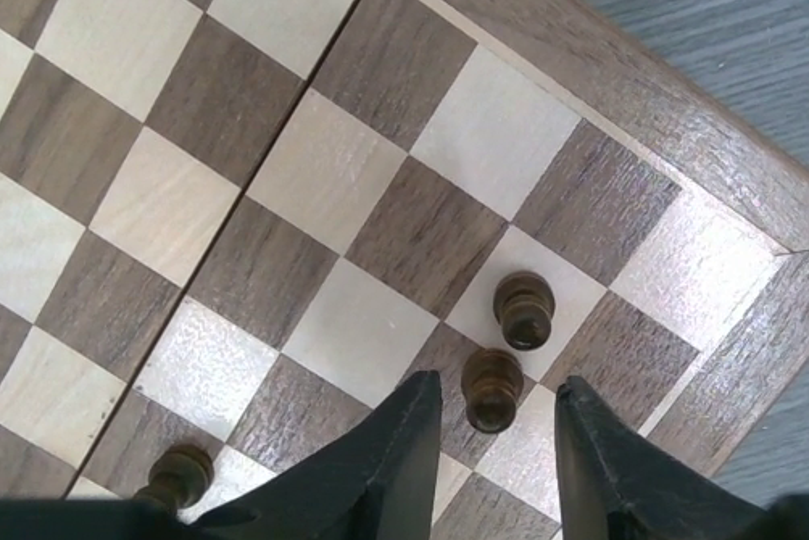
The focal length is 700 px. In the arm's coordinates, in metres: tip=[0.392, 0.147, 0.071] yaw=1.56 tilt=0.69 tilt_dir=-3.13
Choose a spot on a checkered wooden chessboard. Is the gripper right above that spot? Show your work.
Checkered wooden chessboard: at (261, 160)
Spot straight below the gripper: (496, 361)
Gap right in the image ≈ -0.057 m
Gap up in the image ≈ 0.049 m
Image right, in the arm's axes = (cos(yaw), sin(yaw)) = (cos(1.56), sin(1.56)) = (0.011, 1.000)
Image up, in the arm's axes = (-sin(yaw), cos(yaw)) = (-1.000, 0.011)
Move = gap right * image right + gap up * image up = -0.057 * (0.011, 1.000) + 0.049 * (-1.000, 0.011) = (-0.050, -0.056) m
Goal = tip + move = (0.392, 0.147) + (-0.050, -0.056) = (0.342, 0.091) m
Length of the move = sqrt((-0.050)^2 + (-0.056)^2) = 0.075 m
Lined up (within 0.02 m)? 0.075 >= 0.02, so no
